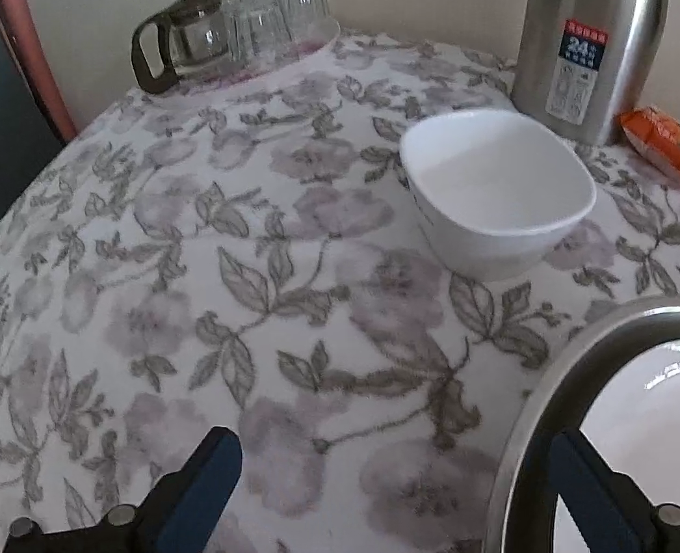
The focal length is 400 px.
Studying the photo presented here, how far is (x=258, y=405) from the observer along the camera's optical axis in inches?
8.28

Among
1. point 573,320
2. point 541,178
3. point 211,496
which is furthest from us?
point 541,178

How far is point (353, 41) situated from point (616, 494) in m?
0.548

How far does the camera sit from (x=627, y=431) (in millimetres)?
140

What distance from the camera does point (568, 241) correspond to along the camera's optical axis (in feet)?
0.812

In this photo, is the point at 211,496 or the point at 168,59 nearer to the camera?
the point at 211,496

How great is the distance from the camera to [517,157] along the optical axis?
0.806 ft

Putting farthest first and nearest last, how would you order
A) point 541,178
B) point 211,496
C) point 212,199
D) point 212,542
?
point 212,199 > point 541,178 > point 212,542 > point 211,496

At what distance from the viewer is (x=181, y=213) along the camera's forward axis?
306 millimetres

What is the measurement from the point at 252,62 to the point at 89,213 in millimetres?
244

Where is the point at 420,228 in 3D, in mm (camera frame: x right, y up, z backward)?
(54, 33, -264)

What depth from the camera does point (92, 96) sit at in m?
0.963

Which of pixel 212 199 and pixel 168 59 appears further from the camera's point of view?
pixel 168 59

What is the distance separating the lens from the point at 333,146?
328mm

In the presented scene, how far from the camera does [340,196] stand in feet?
0.952

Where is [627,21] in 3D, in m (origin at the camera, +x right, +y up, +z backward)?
(0.214, 0.215, -0.206)

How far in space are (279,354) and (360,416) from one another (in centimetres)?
6.0

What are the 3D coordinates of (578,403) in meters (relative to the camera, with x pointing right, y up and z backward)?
(0.096, -0.050, -0.135)

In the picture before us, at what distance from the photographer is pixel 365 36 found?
1.562 ft

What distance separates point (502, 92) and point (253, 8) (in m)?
0.286

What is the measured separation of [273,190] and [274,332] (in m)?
0.123

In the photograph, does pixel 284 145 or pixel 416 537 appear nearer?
pixel 416 537

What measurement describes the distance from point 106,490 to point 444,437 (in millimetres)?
206
